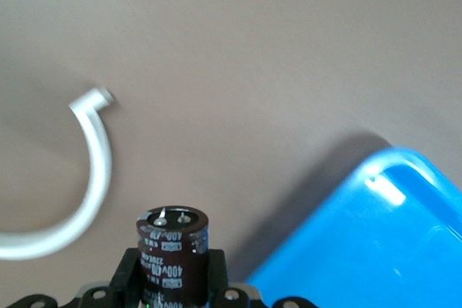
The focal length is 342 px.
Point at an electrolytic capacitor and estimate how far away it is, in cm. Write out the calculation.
Position in the image: (172, 253)
Edges: (141, 271), (208, 267)
Size in pixels = sqrt((208 - 141)^2 + (271 - 267)^2) = 67 px
True size: about 2.7 cm
Distance from the camera = focal length * true size / size in pixels = 342 * 2.7 / 67 = 13.8 cm
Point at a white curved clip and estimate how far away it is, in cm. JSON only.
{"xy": [92, 192], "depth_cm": 27.2}
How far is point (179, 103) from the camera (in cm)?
28.0
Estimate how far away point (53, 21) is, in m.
0.260
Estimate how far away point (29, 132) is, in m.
0.280
